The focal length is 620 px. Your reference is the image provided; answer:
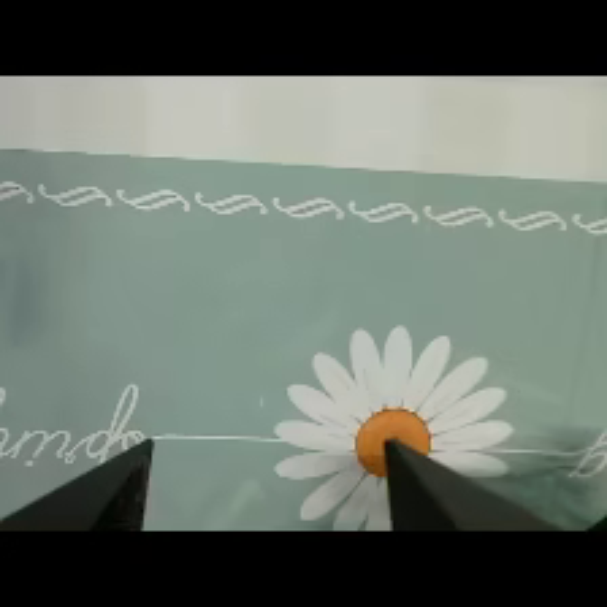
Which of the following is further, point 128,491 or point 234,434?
point 234,434

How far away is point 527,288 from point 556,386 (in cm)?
5.5

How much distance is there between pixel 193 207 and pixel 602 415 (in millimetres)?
236

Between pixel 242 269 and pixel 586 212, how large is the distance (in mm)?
168

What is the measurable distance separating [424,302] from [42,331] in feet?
0.614

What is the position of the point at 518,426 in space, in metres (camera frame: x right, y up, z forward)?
(0.133, -0.047, 0.325)

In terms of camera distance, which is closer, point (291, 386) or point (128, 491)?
point (128, 491)

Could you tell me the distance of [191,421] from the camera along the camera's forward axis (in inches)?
12.44

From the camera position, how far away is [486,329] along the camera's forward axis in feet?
1.020

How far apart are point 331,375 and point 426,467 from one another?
0.144 metres

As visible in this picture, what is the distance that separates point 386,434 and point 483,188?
0.430ft

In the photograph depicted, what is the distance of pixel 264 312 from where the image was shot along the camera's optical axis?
0.997 ft

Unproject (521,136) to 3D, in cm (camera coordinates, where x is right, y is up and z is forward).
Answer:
(12.0, 9.3, 29.0)

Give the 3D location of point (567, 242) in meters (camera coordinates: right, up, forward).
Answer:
(0.148, 0.046, 0.303)

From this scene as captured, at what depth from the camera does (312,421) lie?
1.045ft

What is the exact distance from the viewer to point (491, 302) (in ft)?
1.010

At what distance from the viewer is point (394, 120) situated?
0.285m

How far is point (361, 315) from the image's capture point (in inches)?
12.06

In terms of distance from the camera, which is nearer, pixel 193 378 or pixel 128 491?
pixel 128 491

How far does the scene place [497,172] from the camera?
0.293m

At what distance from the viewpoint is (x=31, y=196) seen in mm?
285
